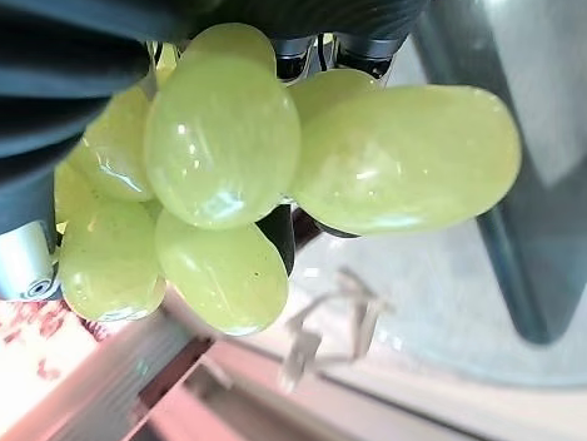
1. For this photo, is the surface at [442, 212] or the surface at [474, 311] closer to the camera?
the surface at [442, 212]
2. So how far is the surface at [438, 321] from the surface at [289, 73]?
599 mm
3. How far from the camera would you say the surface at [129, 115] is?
95 mm
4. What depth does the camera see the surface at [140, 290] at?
95 mm
